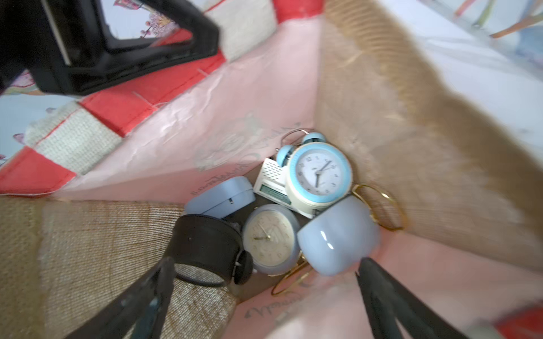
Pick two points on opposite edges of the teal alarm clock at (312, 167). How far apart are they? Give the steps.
Actual span: about 7.9 cm
Edge pixels: (284, 180), (343, 154)
Span in pixels = sqrt((343 - 284)^2 + (180 - 154)^2) = 64 px
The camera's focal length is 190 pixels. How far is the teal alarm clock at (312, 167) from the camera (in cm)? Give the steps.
Distance = focal length * actual span / span in pixels = 190 * 7.9 / 64 = 23.5 cm
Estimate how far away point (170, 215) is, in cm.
25.3
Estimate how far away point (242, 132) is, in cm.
21.2
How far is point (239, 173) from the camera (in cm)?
31.0
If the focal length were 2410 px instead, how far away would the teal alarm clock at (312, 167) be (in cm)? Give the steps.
Distance = focal length * actual span / span in pixels = 2410 * 7.9 / 64 = 297.5 cm
